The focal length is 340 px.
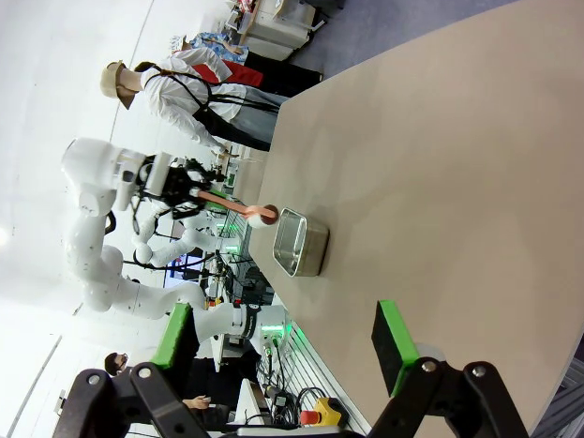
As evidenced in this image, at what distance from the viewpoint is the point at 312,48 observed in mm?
4009

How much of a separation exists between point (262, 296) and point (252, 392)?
1.059 metres

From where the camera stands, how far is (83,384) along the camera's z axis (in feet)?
0.267

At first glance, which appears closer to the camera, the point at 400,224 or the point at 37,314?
the point at 400,224

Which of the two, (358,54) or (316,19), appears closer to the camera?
(358,54)

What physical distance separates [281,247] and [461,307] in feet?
1.757

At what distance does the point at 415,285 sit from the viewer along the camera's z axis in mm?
418

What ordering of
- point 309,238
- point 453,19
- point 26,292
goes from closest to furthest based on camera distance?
point 309,238
point 453,19
point 26,292

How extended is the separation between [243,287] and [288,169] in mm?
1406

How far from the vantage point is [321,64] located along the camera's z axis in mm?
3559

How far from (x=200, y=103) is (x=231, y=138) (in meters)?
0.236

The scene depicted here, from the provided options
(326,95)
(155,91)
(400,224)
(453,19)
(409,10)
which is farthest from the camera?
(409,10)

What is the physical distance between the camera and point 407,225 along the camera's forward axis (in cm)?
46.0

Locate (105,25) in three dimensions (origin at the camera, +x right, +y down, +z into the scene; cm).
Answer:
(-264.1, -274.4, 374.7)

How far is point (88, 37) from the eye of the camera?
369.8 centimetres

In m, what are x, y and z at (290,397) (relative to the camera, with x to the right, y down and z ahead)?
(-0.006, 0.593, 1.025)

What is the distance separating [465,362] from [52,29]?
561.9 cm

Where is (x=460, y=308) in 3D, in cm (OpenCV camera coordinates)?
(18.9, 10.0, 34.0)

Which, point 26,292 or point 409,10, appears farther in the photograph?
point 26,292

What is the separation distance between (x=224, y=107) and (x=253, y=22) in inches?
114.09

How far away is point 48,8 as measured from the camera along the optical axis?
3.349 meters

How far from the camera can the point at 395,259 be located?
1.546 feet

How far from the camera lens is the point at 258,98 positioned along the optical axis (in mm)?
1660
